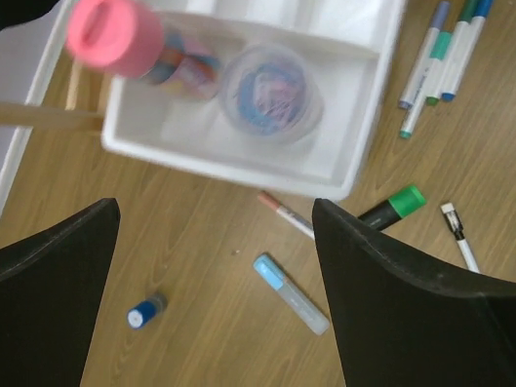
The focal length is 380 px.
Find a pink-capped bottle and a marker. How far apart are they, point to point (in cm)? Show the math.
Pink-capped bottle: at (116, 35), depth ≈ 18.9 cm
Marker: at (407, 99), depth ≈ 43.2 cm
Gap in the image plane ≈ 25.7 cm
Depth gap = 43.2 − 18.9 = 24.3 cm
Total distance = √(gap in the image plane² + depth gap²) = √(25.7² + 24.3²) = 35.4 cm
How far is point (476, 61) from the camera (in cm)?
41.8
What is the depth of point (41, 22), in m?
0.603
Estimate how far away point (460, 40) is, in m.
0.415
